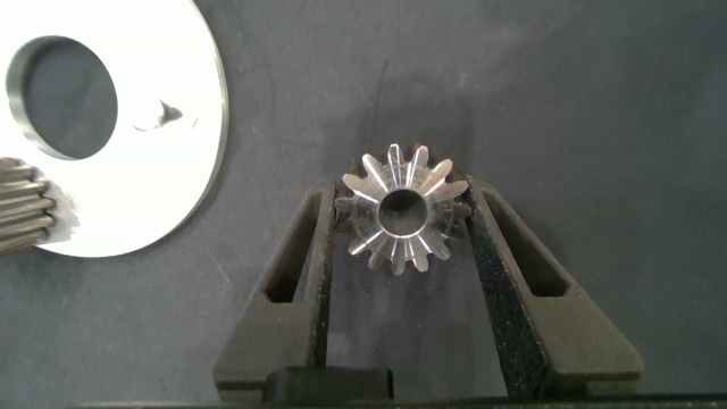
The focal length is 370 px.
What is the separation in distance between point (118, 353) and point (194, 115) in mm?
131

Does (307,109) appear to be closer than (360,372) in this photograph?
No

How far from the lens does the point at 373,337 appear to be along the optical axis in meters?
0.17

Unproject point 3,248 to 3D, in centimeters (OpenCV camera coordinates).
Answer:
(-14.6, 1.7, 14.7)

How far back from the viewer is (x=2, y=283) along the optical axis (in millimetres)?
183

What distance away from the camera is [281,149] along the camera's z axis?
0.15 metres

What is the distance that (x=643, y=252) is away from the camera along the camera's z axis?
15.0cm

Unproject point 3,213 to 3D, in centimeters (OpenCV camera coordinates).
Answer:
(-14.2, 0.3, 14.3)

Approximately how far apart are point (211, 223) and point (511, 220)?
0.13 metres

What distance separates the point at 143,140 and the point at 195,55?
4.2 cm

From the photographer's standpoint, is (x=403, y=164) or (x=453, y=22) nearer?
(x=403, y=164)

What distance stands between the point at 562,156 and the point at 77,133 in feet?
0.68

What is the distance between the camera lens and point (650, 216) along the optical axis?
14.7 centimetres

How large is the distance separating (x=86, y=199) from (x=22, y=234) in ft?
0.09

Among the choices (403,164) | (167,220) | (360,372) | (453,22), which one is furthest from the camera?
(167,220)

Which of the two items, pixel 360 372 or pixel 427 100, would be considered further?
pixel 427 100

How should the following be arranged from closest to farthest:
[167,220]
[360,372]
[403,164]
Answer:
[360,372] → [403,164] → [167,220]

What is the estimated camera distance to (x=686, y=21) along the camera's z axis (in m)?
0.13

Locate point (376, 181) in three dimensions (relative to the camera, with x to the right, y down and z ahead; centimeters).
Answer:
(0.2, -0.7, 11.3)

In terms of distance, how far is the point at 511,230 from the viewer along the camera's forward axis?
0.10 m

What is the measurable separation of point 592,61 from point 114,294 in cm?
23.3

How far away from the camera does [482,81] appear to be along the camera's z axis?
142mm

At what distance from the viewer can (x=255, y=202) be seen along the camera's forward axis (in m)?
0.16
